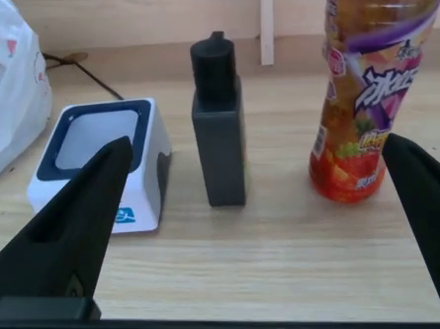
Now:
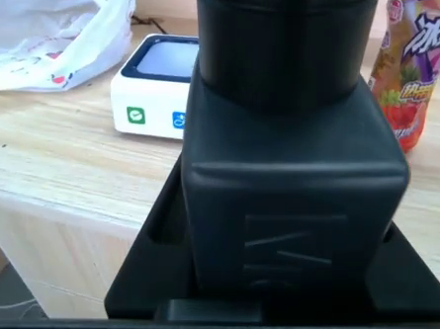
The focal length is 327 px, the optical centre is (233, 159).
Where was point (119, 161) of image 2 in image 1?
hidden
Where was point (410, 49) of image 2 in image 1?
[362, 103]
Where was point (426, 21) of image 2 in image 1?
[375, 75]
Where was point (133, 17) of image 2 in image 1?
[52, 58]
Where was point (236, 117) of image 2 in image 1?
moved
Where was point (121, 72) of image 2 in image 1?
[37, 173]
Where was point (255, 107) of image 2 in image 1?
moved
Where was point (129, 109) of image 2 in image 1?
hidden
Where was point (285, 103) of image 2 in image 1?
moved
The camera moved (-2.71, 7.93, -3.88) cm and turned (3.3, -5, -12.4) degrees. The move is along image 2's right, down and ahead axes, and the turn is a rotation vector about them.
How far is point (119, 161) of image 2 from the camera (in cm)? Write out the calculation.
Match in image 1: hidden, so can't triangulate
Estimated depth ≈ 30.8 cm
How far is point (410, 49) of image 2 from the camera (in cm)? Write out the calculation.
Match in image 1: (362, 103)
Lens distortion: small
Without the rotation = (362, 103) rotated by (-3.3, 5, 12.4) degrees = (403, 153)
Disparity in y = 153 - 49 = 104 px
Pixels from centre = 153 - 159 = -6 px
Depth = (focal length · move down - pixels from centre · move ahead) / disparity = (327 · 7.93 - (-6) · (-3.88)) / 104 = (2593.11 - 23.28) / 104 = 2569.83 / 104 = 24.7 cm
